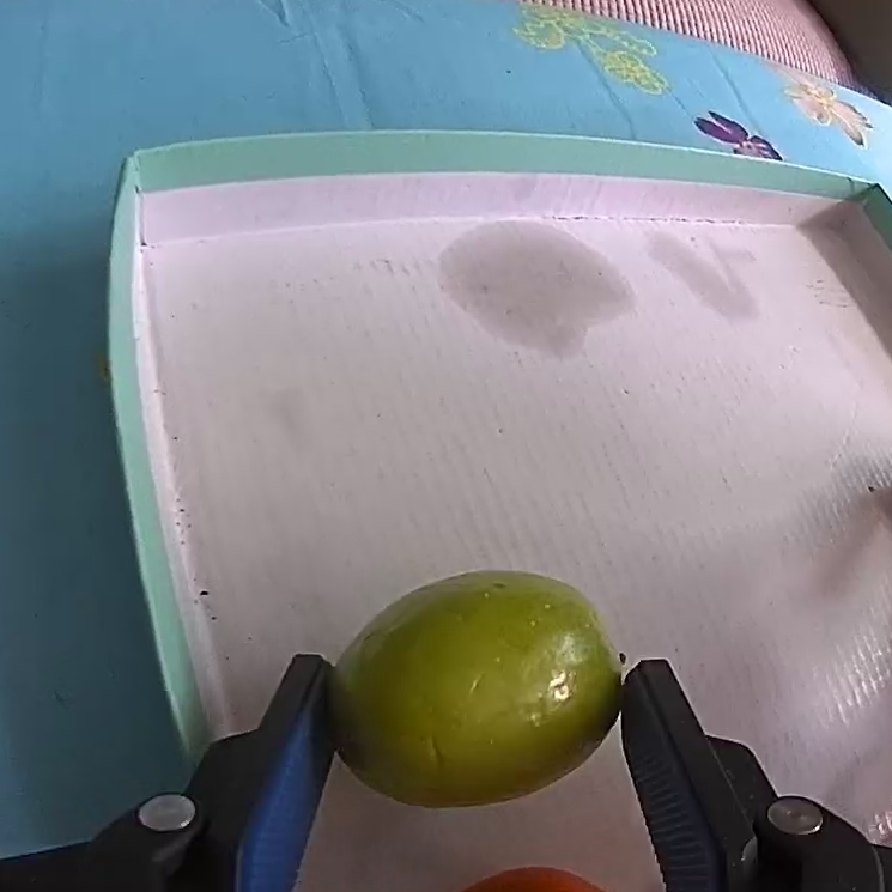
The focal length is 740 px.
[request] Do you know how wide the large green fruit at (481, 687) is? A rough figure will do.
[reply] From the image, the width of the large green fruit at (481, 687) is estimated at 4 cm.
[request] As seen in the photo, which lies farther from the camera: the large green fruit at (481, 687) or the tray?
[reply] Between the large green fruit at (481, 687) and the tray, the greater distance from the camera belongs to the tray.
